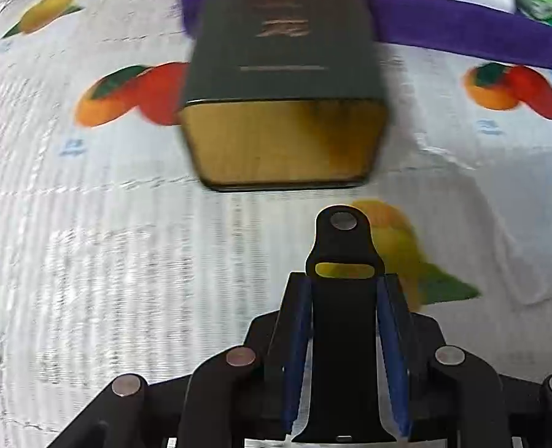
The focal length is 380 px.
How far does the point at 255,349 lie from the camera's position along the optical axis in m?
0.087

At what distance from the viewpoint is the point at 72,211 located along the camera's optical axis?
17.4 cm

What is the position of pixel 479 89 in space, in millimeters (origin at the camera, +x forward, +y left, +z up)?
(205, -129, 86)

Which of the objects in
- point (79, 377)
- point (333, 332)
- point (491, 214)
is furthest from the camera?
point (491, 214)

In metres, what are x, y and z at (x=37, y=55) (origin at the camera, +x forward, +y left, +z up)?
(0.231, 0.194, 0.122)

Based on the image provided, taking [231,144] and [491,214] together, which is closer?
[231,144]

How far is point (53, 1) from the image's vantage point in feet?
0.867

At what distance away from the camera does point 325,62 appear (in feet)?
0.418

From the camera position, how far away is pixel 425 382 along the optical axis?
72mm

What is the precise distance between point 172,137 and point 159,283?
79 mm

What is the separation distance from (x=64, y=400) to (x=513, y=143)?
270mm

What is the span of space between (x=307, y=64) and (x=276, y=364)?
100 mm

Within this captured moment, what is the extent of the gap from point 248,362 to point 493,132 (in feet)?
0.629

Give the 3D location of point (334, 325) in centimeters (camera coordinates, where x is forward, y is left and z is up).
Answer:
(11.8, -1.8, -3.3)

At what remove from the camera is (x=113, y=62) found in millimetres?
220

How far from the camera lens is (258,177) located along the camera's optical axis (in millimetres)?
168

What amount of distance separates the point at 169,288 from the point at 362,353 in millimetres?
86

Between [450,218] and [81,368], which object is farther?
[450,218]

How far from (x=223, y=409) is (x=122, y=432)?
0.84 inches

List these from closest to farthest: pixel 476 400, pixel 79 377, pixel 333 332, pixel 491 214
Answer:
pixel 476 400, pixel 333 332, pixel 79 377, pixel 491 214

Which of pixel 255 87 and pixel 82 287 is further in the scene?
pixel 82 287

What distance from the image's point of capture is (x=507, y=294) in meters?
0.148

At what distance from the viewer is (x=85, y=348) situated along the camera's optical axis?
0.475 ft
